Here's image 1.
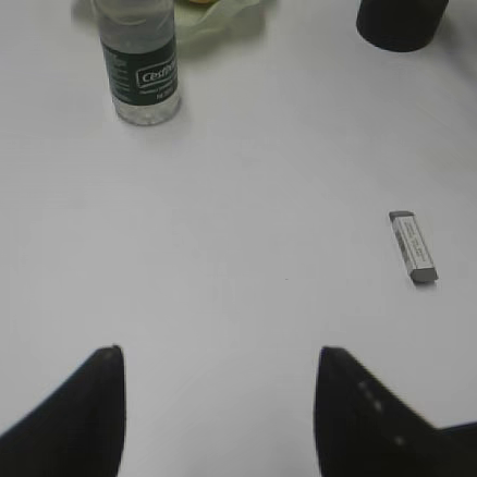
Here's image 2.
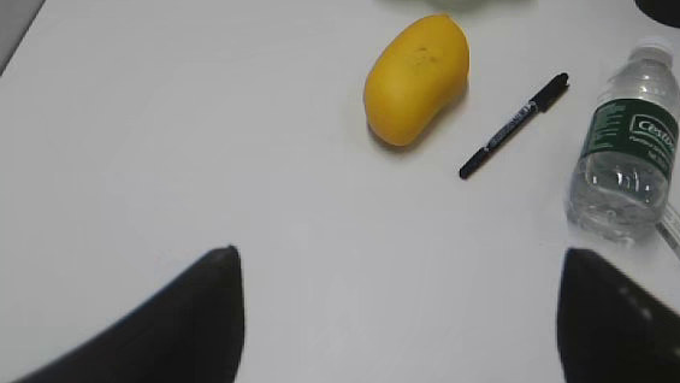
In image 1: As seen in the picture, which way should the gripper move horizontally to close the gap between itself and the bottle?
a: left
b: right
a
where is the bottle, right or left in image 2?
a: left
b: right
b
